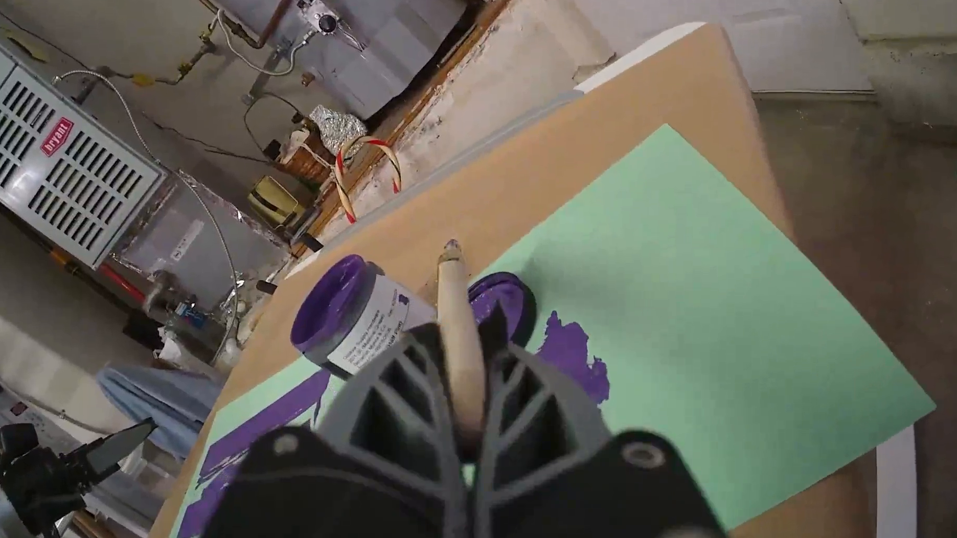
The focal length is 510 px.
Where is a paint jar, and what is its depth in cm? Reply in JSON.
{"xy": [357, 310], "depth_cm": 29.3}
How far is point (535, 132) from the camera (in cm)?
43.5
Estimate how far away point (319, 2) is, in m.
1.54
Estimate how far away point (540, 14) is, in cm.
171.2
